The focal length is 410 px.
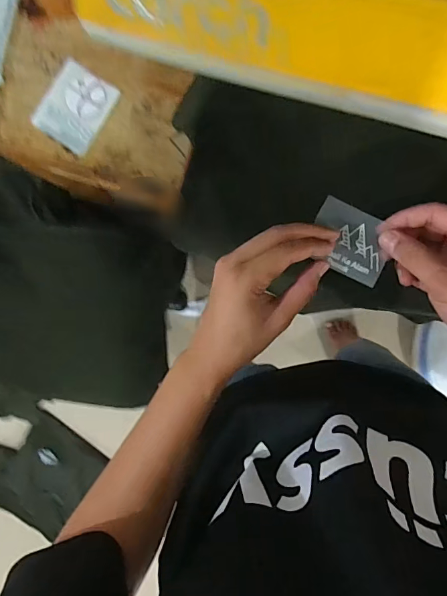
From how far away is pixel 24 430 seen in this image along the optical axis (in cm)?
136.2

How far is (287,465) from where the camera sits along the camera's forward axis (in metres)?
0.296

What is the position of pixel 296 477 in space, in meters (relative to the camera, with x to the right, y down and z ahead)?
(0.050, 0.124, 0.281)

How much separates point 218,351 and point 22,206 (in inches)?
30.52

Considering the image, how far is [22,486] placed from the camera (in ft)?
4.532

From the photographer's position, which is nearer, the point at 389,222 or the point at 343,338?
the point at 389,222

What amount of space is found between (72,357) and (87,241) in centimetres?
30.3

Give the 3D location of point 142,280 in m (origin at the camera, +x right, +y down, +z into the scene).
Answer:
(-0.217, -0.047, 1.084)

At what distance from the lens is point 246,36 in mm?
161

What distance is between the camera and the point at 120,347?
109.7 cm

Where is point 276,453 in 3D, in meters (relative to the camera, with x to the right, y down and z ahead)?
(0.041, 0.122, 0.319)

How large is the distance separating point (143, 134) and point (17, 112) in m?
0.181

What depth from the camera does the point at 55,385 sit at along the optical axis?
1.033 meters

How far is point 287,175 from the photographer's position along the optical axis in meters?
0.397

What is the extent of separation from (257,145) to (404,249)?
17.2cm

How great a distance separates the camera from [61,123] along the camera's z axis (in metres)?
0.554

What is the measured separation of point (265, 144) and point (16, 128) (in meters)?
0.388

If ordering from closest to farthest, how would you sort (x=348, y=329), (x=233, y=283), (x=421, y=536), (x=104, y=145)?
1. (x=421, y=536)
2. (x=233, y=283)
3. (x=104, y=145)
4. (x=348, y=329)

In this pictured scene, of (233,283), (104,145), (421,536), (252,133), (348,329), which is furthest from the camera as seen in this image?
(348,329)

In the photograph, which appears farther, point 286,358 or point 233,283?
point 286,358

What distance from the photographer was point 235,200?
40.4 cm

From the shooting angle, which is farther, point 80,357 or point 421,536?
point 80,357

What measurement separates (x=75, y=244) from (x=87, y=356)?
0.970 ft
